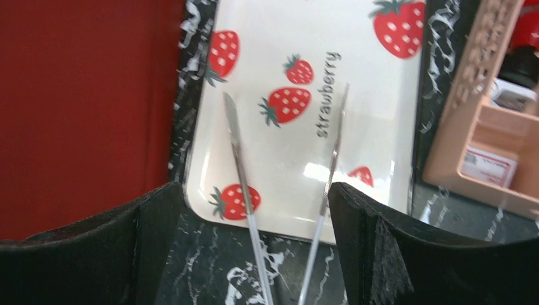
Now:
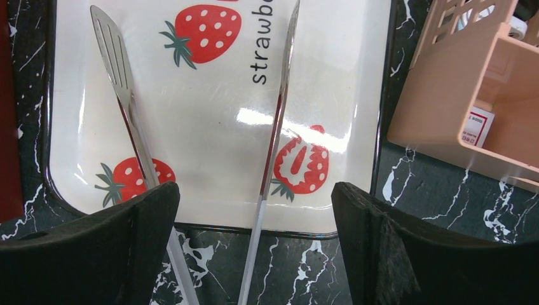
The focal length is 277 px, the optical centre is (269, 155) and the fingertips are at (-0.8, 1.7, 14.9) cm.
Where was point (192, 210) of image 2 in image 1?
[270, 223]
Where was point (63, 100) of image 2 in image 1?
[199, 145]
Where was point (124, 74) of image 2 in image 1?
[236, 129]
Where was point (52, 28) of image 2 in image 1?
[198, 104]
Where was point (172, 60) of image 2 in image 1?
[265, 121]
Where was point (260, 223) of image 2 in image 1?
[319, 235]
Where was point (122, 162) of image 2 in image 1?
[228, 187]
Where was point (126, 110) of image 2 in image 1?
[236, 152]
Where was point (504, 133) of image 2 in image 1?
[529, 177]
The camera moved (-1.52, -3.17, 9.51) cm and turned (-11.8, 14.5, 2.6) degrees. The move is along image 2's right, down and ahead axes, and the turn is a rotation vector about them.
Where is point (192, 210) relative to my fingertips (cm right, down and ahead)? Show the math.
Same point in image 1: (270, 223)
Lens distortion: small
Without the rotation = (270, 223) rotated by (11.8, -14.5, -2.6) degrees = (201, 167)
Parallax in y = 167 - 210 = -43 px
Pixels from centre = 167 - 155 = 12 px
Depth = (focal length * move down - pixels from centre * move ahead) / parallax = (277 * (-3.17) - 12 * 9.51) / (-43) = (-878.09 - 114.12) / (-43) = -992.21 / (-43) = 23.1 cm
Right of the camera = (x - centre x) * depth / focal length = (192 - 269) * 23.1 / 277 = -6.4 cm
Down from the camera = (y - centre y) * depth / focal length = (210 - 155) * 23.1 / 277 = 4.6 cm
From the fingertips = (right, down, depth) - fingertips = (-6.4, 4.6, 23.1) - (-0.8, 1.7, 14.9) = (-5.6, 2.9, 8.2) cm
If I closed now, would that point be between the fingertips? no
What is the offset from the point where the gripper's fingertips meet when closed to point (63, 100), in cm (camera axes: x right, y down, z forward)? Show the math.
Same point in image 1: (199, 145)
Lens distortion: small
Without the rotation = (199, 145) rotated by (11.8, -14.5, -2.6) degrees = (112, 87)
Parallax in x = 112 - 63 = 49 px
Pixels from centre = 112 - 269 = -157 px
Depth = (focal length * move right - pixels from centre * move ahead) / parallax = (277 * (-1.52) - (-157) * 9.51) / 49 = (-421.04 - (-1493.07)) / 49 = 1072.03 / 49 = 21.9 cm
Right of the camera ~ -16.6 cm
Down from the camera ~ -4.4 cm
From the fingertips = (right, down, depth) - fingertips = (-16.6, -4.4, 21.9) - (-0.8, 1.7, 14.9) = (-15.8, -6.1, 7.0) cm
If I closed now, would that point be between the fingertips? no
